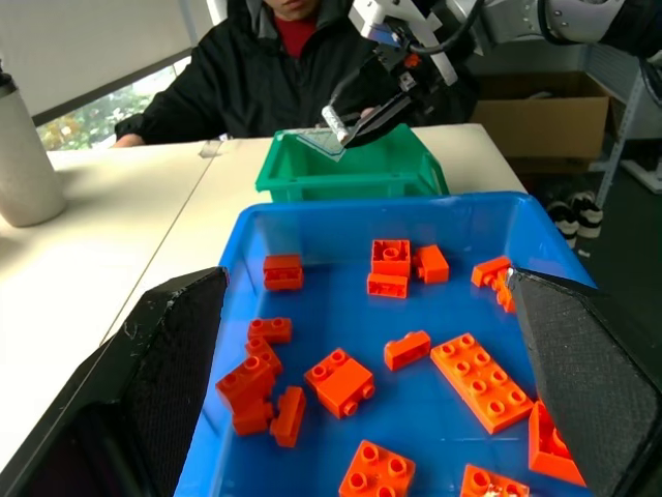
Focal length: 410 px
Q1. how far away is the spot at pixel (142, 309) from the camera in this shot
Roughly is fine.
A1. 7 centimeters.

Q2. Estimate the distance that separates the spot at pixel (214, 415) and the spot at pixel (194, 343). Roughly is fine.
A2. Roughly 16 centimeters in a straight line.

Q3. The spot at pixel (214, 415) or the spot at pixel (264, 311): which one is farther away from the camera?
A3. The spot at pixel (264, 311) is further.

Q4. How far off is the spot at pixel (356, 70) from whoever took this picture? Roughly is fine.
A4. The camera is 34 centimeters from the spot at pixel (356, 70).

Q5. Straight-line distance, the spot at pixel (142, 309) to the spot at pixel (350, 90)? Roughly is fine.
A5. I get 32 centimeters.

